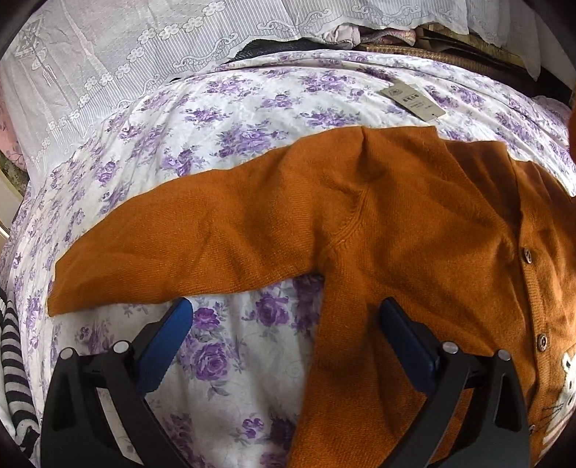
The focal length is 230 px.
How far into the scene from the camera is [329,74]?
27.9 centimetres

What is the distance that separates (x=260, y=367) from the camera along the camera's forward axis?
103 millimetres

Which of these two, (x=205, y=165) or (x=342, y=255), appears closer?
(x=342, y=255)

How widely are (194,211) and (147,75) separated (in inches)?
22.07

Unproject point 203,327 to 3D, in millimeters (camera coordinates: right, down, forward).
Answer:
(-49, 54, 116)

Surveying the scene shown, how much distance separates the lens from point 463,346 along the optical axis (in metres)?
0.08

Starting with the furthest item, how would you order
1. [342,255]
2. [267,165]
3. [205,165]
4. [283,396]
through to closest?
[205,165]
[267,165]
[342,255]
[283,396]

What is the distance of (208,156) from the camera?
211 mm

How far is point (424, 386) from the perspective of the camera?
5.6 cm

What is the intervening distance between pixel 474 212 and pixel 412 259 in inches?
2.85

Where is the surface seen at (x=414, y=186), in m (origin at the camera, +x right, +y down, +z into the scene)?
(0.092, -0.035, 0.144)

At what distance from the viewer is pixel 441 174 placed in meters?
0.15

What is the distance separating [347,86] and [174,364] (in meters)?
0.35

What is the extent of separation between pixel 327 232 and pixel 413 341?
0.08 meters

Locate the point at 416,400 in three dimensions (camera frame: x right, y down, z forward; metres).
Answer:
(0.061, 0.078, 0.072)

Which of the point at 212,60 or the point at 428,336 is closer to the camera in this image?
the point at 428,336

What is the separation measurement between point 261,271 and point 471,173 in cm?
19.0

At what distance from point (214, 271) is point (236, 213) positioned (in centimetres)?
4.7

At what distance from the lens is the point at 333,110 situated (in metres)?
0.24

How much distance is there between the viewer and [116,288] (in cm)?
11.8

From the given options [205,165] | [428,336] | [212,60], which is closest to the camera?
[428,336]

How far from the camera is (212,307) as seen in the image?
0.12 meters

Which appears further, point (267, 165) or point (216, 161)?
point (216, 161)
